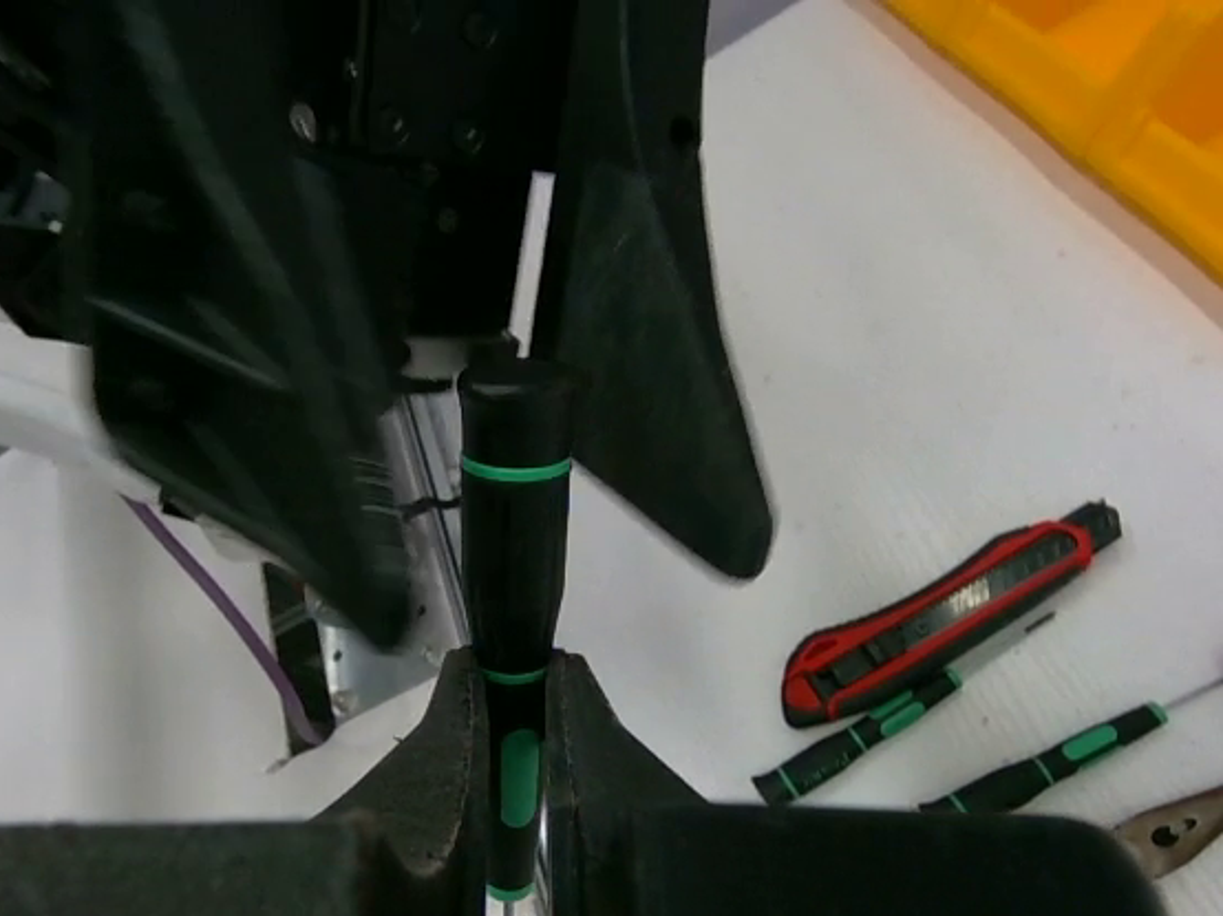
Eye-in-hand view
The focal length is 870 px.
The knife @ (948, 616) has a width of 3cm.
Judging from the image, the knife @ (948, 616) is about 16cm long.
